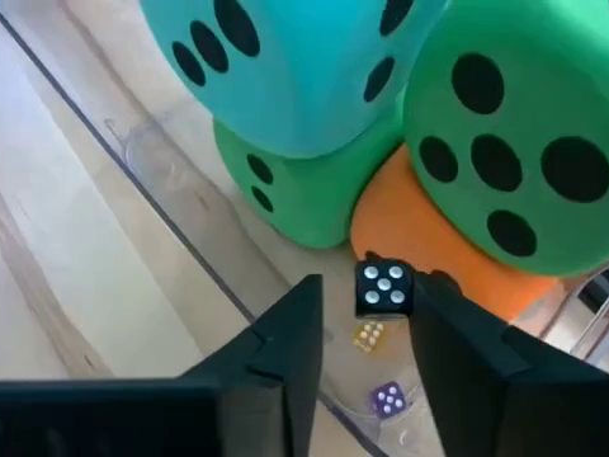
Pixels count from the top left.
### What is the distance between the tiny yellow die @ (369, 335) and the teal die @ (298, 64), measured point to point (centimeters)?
14.8 centimeters

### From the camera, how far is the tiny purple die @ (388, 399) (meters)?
0.199 meters

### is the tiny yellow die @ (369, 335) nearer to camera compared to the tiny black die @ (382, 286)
no

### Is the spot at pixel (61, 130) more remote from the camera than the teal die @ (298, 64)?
yes

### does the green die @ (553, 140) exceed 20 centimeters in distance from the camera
no

